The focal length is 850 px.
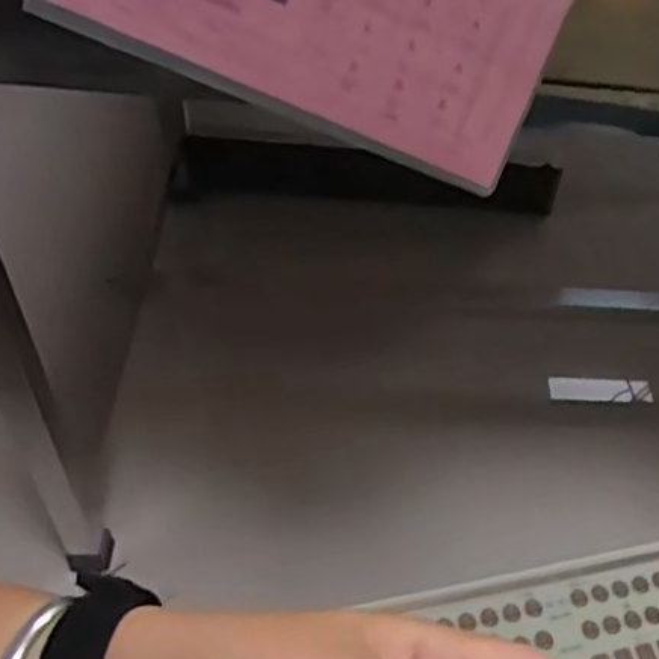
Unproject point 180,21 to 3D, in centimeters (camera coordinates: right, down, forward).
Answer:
(-6.2, -13.4, 38.8)

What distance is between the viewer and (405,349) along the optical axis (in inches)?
42.08

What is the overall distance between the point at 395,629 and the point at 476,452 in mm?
831

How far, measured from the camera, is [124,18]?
393mm

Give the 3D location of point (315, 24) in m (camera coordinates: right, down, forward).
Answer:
(-0.004, -0.131, 0.372)

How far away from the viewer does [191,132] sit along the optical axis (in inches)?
47.94

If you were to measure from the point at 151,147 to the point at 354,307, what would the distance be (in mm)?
305

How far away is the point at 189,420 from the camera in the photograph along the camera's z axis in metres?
1.058

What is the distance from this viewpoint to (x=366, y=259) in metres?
1.033

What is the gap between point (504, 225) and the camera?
4.189ft

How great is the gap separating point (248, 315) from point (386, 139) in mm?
662

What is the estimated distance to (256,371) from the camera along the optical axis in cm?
106.1

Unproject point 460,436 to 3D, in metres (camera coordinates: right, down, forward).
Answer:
(0.172, 0.137, 1.087)

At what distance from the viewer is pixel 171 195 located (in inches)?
49.15

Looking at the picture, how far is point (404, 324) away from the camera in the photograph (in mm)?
1058

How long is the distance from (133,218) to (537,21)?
0.655 metres

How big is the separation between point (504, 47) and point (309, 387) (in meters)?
0.752
